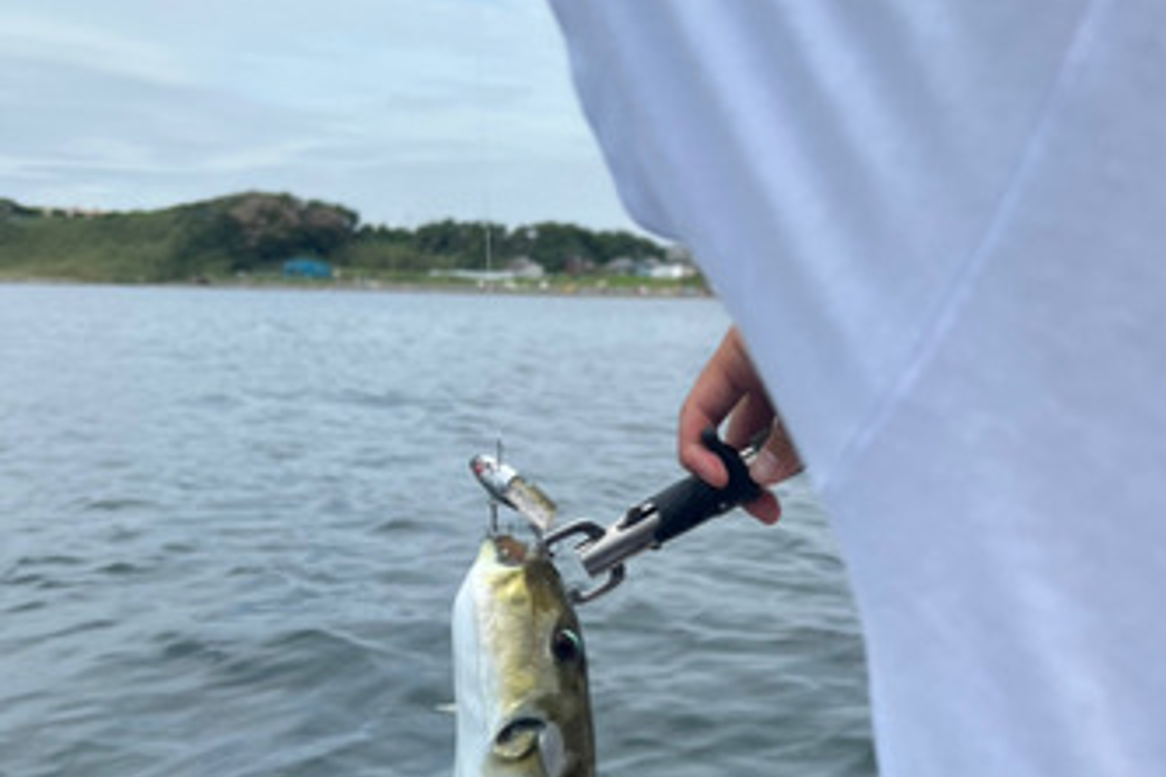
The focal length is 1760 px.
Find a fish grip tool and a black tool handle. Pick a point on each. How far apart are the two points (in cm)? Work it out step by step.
Fish grip tool: at (635, 519), depth ≈ 76.2 cm
Black tool handle: at (702, 495), depth ≈ 76.9 cm
Gap across the image ≈ 3.1 cm
Depth gap = 76.9 - 76.2 = 0.7 cm
Total distance = √(gap across the image² + depth gap²) = √(3.1² + 0.7²) = 3.2 cm
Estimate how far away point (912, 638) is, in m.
0.442
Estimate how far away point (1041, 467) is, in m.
0.420
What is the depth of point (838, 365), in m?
0.441
